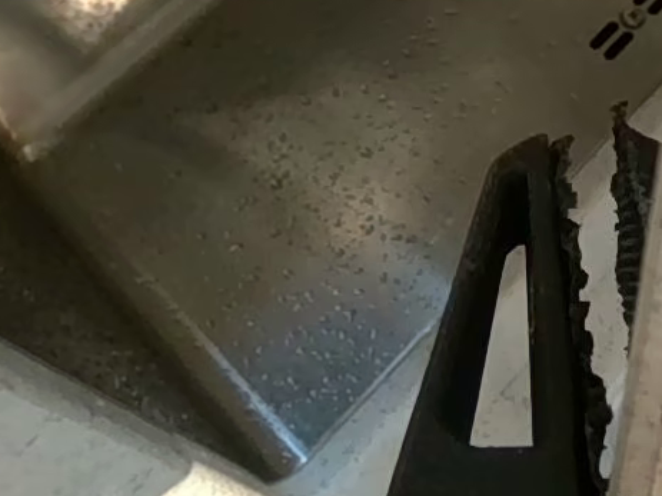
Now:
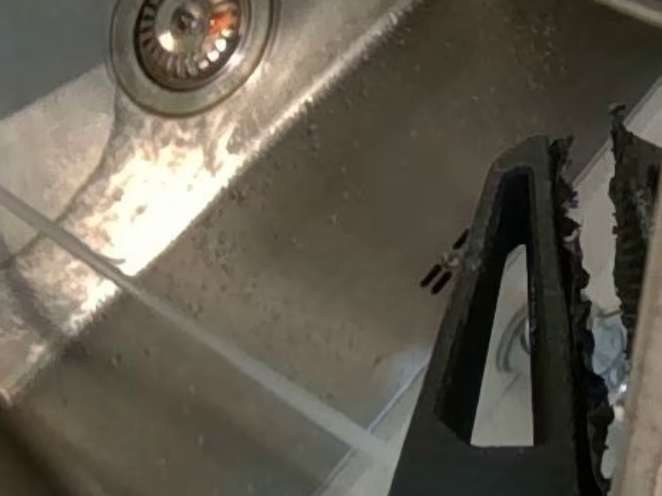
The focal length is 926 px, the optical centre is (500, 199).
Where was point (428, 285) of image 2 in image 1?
[600, 46]
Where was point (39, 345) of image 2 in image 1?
[67, 78]
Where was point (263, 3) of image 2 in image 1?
out of view
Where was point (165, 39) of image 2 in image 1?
out of view
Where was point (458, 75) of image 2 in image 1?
out of view
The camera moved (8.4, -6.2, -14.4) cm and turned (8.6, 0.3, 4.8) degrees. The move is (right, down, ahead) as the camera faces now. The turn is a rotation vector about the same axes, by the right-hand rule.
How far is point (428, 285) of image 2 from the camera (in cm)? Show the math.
Match in image 1: (600, 46)
Lens distortion: small
Corrected for the turn = (600, 46) rotated by (-8.6, -0.3, -4.8) degrees = (587, 179)
Shift in x = 587 - 428 = 159 px
Pixels from centre = 587 - 500 = 87 px
Depth = (focal length * move right - pixels from centre * move ahead) / shift = (926 * 8.4 - 87 * (-14.4)) / 159 = (7778.4 - (-1252.8)) / 159 = 9031.2 / 159 = 56.8 cm
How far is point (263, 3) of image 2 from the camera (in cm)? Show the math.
Match in image 1: out of view, so can't triangulate
Estimated depth: about 59.0 cm
